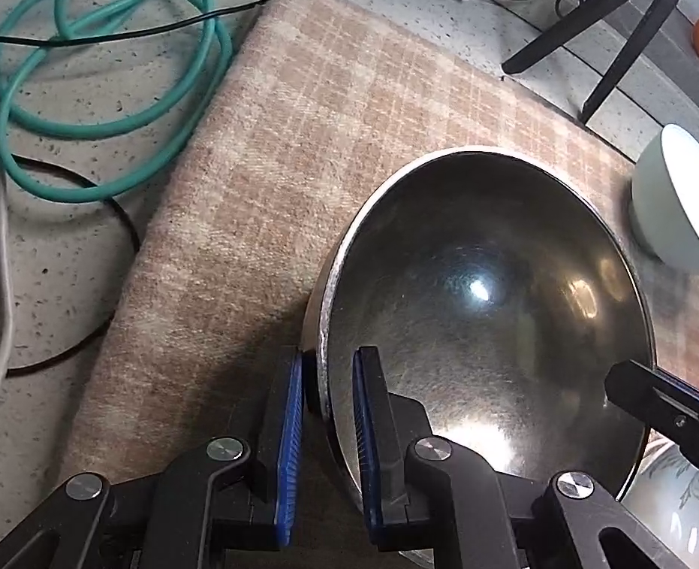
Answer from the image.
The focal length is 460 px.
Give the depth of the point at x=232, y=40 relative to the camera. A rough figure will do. About 23 centimeters.
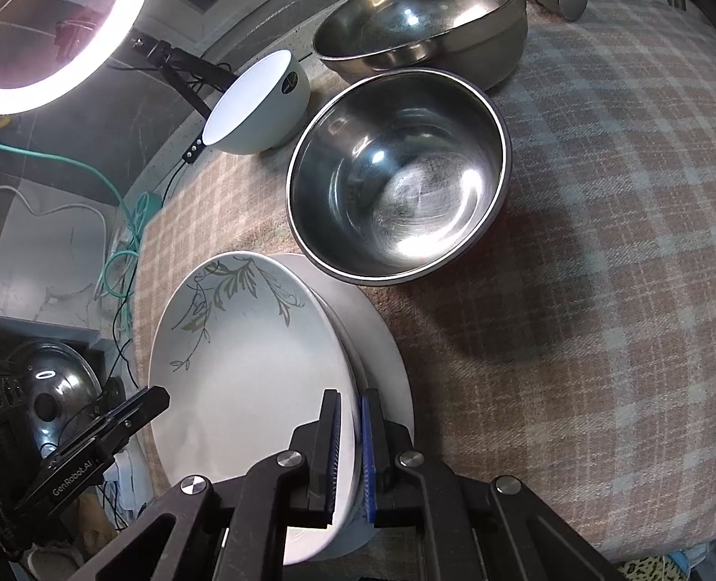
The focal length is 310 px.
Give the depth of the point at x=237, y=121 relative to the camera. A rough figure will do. About 20 centimeters.
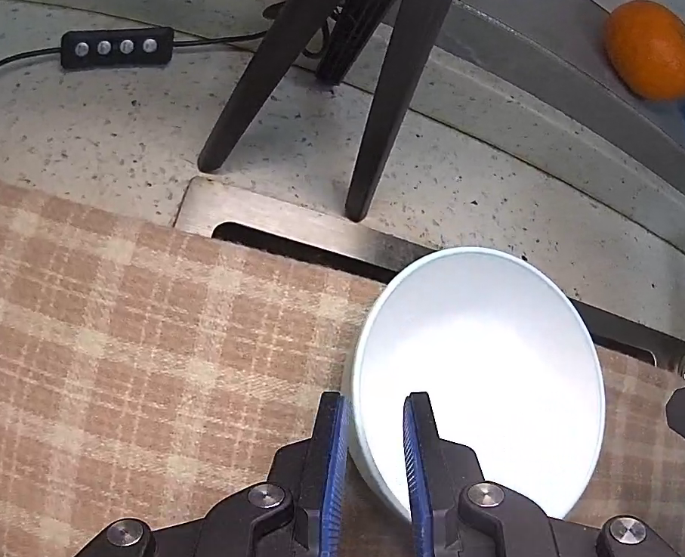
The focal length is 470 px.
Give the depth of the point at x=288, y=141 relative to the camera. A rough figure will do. About 26 centimeters.
